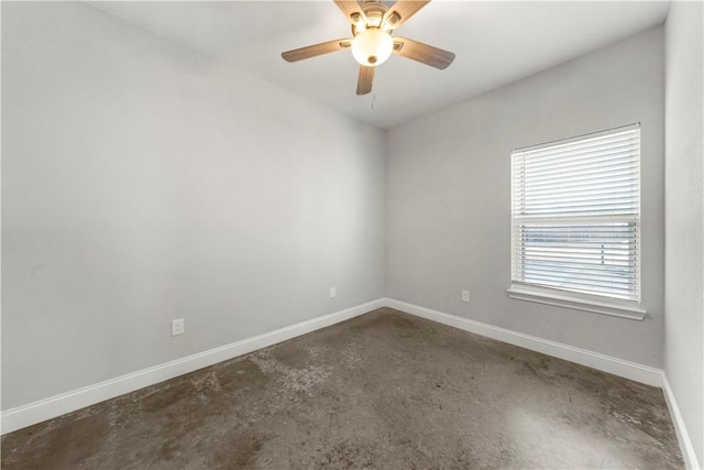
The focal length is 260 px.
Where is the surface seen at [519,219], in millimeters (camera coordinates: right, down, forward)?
(1628, -149, 2510)

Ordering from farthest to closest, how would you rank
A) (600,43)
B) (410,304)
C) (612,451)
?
1. (410,304)
2. (600,43)
3. (612,451)

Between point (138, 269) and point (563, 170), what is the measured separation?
3.47 metres

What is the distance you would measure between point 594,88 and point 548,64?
1.39ft

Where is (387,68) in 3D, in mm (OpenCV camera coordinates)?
(320, -1488, 2316)

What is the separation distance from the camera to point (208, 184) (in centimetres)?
215

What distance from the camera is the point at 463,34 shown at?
6.26ft

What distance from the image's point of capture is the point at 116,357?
1.75 m

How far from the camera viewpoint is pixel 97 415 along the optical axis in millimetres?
1574

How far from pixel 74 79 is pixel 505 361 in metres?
3.69

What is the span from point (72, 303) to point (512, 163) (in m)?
3.61

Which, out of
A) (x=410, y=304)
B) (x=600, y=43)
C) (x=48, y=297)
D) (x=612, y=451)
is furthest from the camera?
(x=410, y=304)

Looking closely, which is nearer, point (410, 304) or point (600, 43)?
point (600, 43)

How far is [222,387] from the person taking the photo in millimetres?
1853

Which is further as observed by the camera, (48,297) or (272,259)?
(272,259)

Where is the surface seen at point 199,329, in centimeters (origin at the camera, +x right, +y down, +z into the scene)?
(-124, 77, 211)

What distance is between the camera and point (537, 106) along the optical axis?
2.36 m

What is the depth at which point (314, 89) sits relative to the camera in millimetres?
2650

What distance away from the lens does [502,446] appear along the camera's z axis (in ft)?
4.40

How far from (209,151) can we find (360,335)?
88.7 inches

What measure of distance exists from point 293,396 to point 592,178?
284 cm

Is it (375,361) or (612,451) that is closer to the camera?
(612,451)

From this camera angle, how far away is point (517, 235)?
2.53 m
